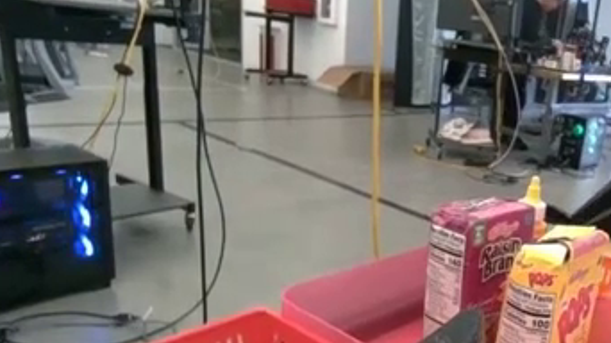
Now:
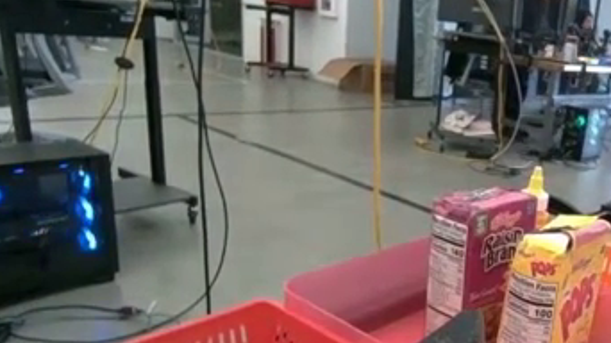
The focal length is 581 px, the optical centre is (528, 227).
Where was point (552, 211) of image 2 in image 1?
[550, 221]
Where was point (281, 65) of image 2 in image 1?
[280, 72]
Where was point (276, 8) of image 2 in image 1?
[275, 15]
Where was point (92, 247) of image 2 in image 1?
[88, 253]
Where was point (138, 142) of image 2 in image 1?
[136, 148]
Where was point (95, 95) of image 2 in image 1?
[94, 101]
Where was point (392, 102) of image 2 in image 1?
[390, 110]
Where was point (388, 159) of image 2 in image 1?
[386, 167]
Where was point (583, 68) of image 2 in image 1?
[581, 77]
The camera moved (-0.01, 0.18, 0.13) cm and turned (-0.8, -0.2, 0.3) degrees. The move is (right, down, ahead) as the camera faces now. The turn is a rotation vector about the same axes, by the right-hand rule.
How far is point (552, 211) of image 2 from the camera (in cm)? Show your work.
Match in image 1: (550, 221)
Lens distortion: small
Corrected for the turn = (550, 221) rotated by (0.8, 0.2, -0.3) degrees = (552, 213)
Parallax in y = 213 - 211 = 2 px, too small to triangulate
Depth ≈ 75.4 cm
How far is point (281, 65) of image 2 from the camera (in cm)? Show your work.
Match in image 1: (280, 72)
Lens distortion: small
Corrected for the turn = (280, 72) rotated by (0.8, 0.2, -0.3) degrees = (281, 65)
Parallax in x = 281 - 281 = 0 px, too small to triangulate
Depth ≈ 604.6 cm
